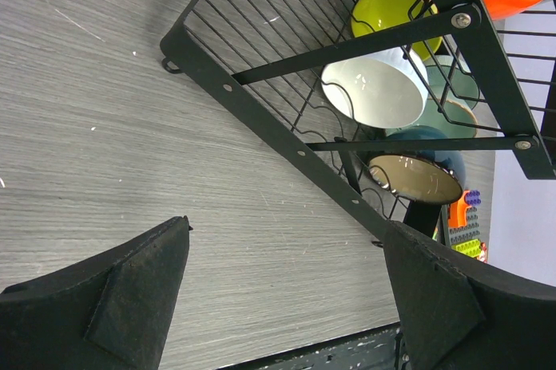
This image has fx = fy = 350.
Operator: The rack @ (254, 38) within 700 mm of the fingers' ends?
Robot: Yes
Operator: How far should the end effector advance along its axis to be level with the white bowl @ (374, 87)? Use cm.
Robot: 25.9 cm
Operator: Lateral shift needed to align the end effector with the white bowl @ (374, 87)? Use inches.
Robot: Right by 3.9 in
